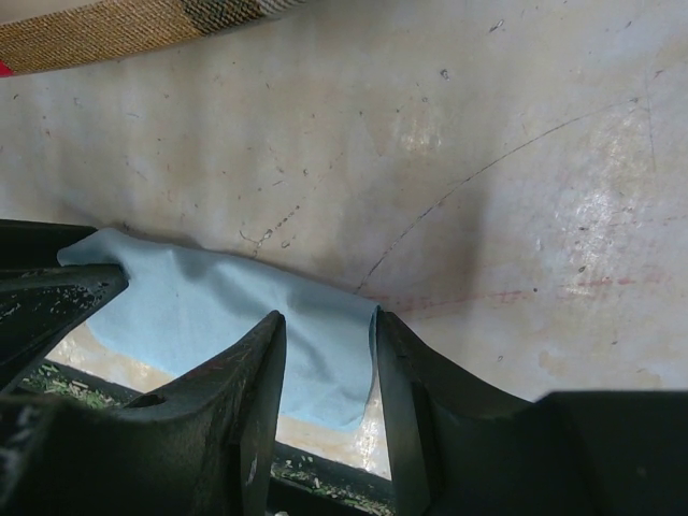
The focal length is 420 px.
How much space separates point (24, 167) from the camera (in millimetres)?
185

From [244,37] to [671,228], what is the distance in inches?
5.60

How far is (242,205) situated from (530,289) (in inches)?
4.11

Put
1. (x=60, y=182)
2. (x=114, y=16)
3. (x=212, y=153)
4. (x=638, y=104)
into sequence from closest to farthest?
(x=114, y=16)
(x=638, y=104)
(x=212, y=153)
(x=60, y=182)

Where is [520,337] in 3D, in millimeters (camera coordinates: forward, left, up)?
(140, -59, -25)

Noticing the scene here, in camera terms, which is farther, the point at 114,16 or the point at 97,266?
the point at 97,266

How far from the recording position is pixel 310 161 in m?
0.144

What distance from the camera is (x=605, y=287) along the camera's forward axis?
5.00 inches

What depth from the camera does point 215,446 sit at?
0.060 metres

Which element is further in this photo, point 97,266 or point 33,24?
point 97,266

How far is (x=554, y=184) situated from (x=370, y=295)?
6.9cm

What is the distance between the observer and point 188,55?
14.6 centimetres

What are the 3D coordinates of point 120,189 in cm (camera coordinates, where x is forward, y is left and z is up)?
(17.2, 9.2, 3.0)

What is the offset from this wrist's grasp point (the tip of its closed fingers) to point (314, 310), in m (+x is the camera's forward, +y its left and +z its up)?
(0.006, 0.007, 0.002)

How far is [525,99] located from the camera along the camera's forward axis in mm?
119

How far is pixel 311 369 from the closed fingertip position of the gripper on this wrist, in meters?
0.030

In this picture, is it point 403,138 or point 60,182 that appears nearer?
point 403,138

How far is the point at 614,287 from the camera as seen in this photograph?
126 mm

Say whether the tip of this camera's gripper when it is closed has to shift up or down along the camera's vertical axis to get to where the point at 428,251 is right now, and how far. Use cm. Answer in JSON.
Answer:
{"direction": "up", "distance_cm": 2.4}

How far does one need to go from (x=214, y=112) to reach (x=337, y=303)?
81 mm

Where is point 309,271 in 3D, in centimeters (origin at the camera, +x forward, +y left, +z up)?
(15.7, 1.3, -0.4)

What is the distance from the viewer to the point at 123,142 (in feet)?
0.541

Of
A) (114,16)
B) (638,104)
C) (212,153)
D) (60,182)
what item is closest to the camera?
(114,16)

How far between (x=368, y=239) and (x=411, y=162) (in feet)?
0.097

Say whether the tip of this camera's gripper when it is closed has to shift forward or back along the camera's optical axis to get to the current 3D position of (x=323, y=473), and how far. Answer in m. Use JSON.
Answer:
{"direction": "forward", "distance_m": 0.058}

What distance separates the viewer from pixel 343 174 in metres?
0.142

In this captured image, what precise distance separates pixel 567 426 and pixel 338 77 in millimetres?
123
